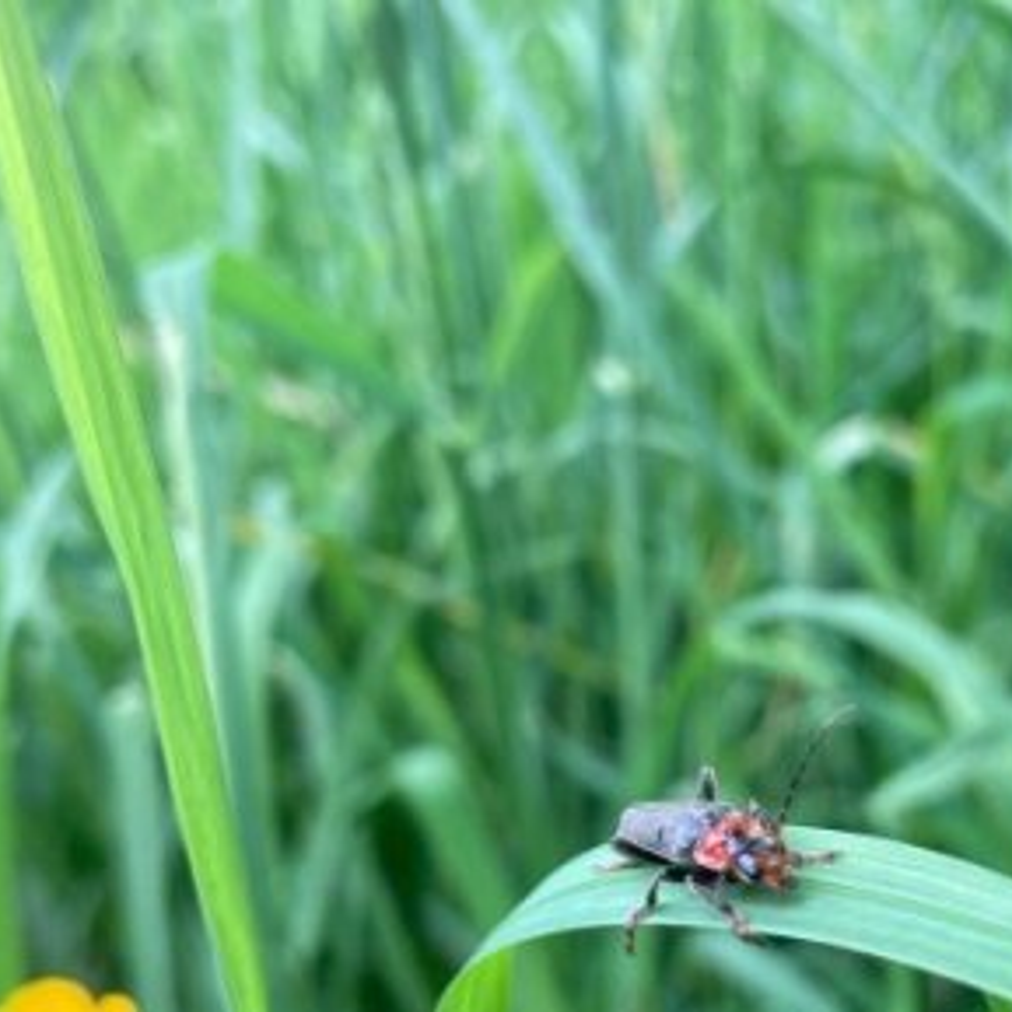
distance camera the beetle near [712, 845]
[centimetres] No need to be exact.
Roughly 22 centimetres
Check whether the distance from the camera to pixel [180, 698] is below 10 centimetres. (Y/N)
N
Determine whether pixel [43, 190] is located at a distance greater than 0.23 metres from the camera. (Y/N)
N
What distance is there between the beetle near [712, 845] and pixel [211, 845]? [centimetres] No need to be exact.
Roughly 3 centimetres
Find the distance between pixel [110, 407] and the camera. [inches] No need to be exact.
Roughly 7 inches
